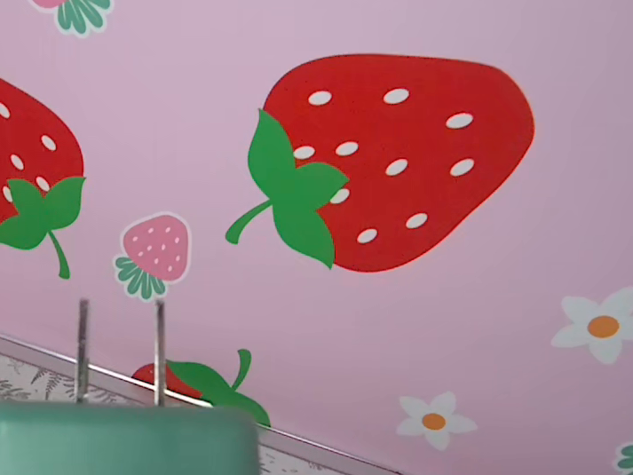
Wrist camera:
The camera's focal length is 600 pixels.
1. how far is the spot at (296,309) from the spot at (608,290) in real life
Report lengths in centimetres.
22.1
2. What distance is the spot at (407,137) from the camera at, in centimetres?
47.8
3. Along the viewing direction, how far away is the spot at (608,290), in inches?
20.5
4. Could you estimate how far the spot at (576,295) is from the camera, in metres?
0.525
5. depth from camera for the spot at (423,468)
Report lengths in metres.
0.617
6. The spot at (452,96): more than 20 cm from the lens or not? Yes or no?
Yes.
